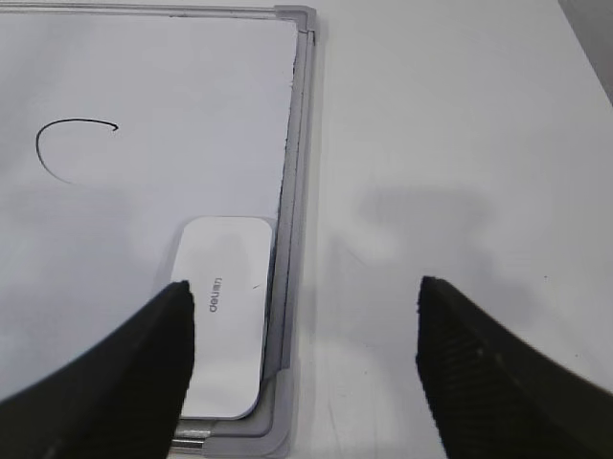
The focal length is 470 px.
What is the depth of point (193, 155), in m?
0.401
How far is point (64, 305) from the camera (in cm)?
31.8
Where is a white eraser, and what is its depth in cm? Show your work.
Position in the image: (222, 258)
Opposite edges: (209, 417), (225, 217)
Apparent size = √((225 - 209)² + (417 - 217)²) = 201 px
Physical size ≈ 13.0 cm
Distance from the camera = focal length × physical size / apparent size = 470 × 13.0 / 201 = 30.4 cm
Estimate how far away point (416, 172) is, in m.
0.400
